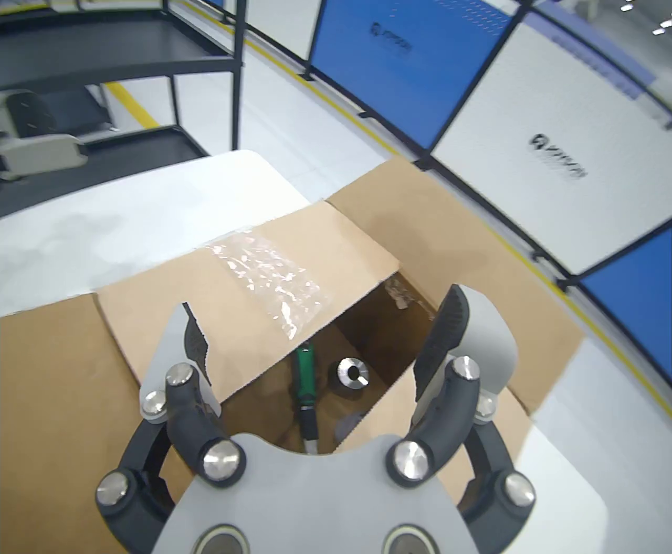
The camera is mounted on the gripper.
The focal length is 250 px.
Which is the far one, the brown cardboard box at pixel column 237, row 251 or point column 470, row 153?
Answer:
point column 470, row 153
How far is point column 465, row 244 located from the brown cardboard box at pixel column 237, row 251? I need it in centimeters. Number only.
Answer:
25.1
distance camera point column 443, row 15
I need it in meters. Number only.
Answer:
1.536
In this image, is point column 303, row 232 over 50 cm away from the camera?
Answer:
No
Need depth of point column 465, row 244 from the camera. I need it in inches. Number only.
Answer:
11.4
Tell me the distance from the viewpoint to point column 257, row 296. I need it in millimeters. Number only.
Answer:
212
